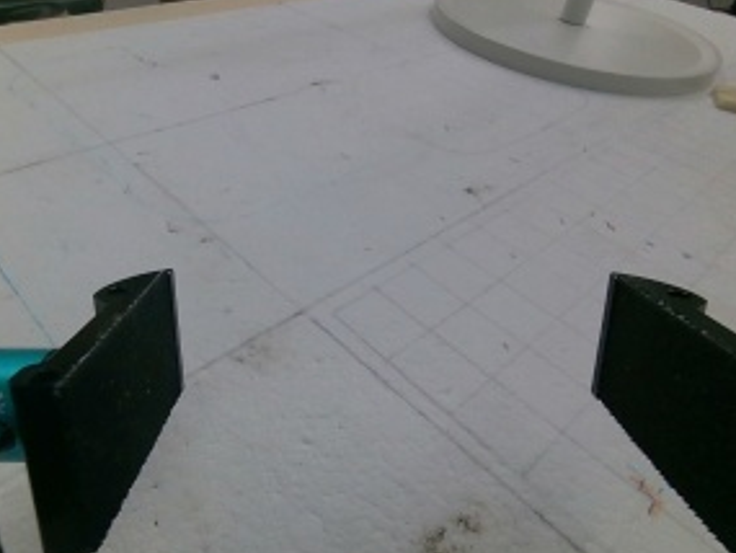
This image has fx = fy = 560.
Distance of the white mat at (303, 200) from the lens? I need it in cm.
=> Roughly 22.0cm.
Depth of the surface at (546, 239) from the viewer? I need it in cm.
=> Roughly 22.5cm.
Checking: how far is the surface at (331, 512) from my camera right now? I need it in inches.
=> Roughly 5.0in.
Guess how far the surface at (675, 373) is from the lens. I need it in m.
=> Roughly 0.085m.
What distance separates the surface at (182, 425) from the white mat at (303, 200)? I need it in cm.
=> Roughly 10.8cm.
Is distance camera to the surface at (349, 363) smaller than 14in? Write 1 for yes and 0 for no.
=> 1
